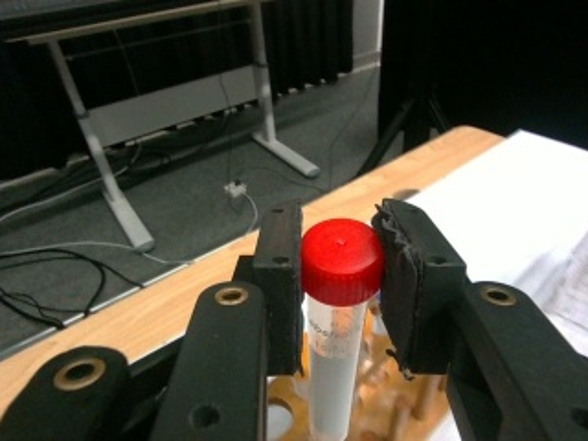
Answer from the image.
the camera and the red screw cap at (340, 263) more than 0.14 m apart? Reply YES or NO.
NO.
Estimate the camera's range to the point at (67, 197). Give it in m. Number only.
1.75
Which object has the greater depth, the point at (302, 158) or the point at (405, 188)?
point at (302, 158)
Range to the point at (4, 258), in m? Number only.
1.45
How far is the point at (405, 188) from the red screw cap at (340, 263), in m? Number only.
0.49
